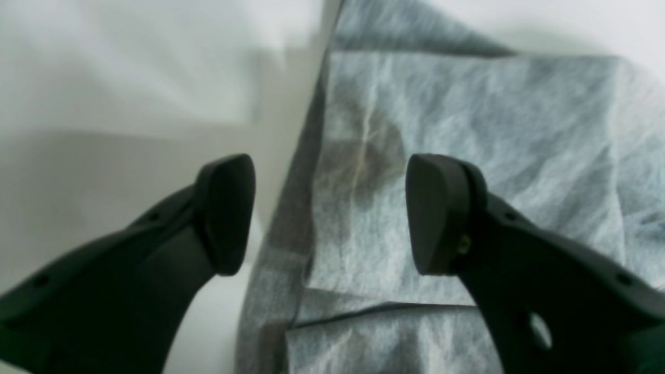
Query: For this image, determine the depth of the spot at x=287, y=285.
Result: Estimated at 6 inches.
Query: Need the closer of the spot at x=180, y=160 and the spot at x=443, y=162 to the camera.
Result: Going with the spot at x=443, y=162.
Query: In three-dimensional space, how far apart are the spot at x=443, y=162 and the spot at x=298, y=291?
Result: Approximately 4 inches.
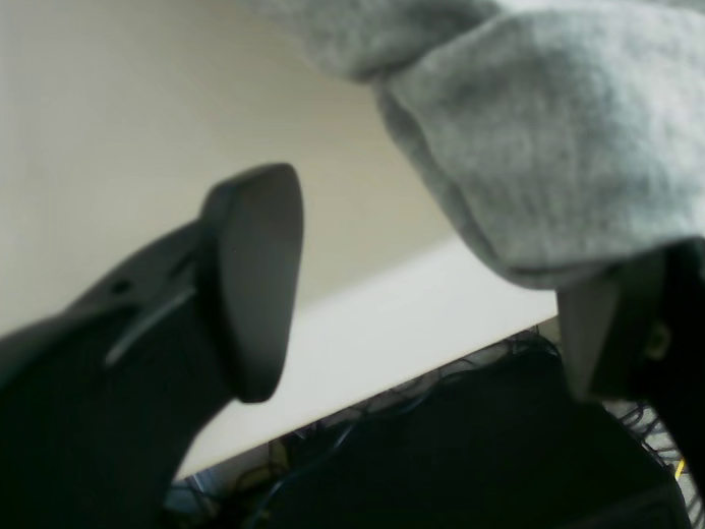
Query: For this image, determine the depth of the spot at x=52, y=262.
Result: Estimated at 8 inches.
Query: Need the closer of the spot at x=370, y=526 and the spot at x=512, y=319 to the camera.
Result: Going with the spot at x=512, y=319.
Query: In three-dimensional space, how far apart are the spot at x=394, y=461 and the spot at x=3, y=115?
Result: Approximately 27 inches.
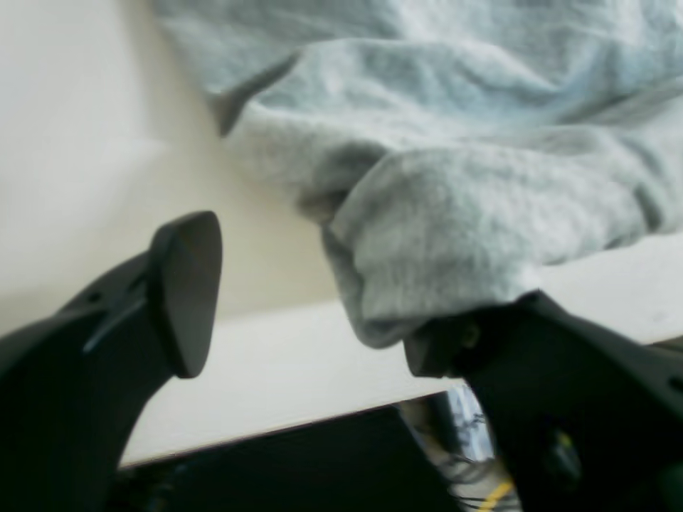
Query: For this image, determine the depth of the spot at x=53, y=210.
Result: Estimated at 7 inches.
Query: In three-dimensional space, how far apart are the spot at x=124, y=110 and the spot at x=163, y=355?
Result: Approximately 6 inches.
